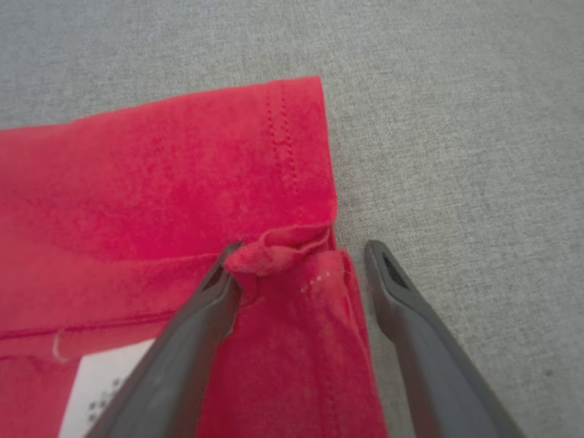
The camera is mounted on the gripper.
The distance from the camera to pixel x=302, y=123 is 10.4 cm.
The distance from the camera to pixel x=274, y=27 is 14.6 cm.
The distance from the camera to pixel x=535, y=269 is 9.4 cm.
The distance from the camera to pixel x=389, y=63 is 13.2 cm.
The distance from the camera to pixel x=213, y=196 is 10.5 cm.
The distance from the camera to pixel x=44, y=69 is 14.4 cm.
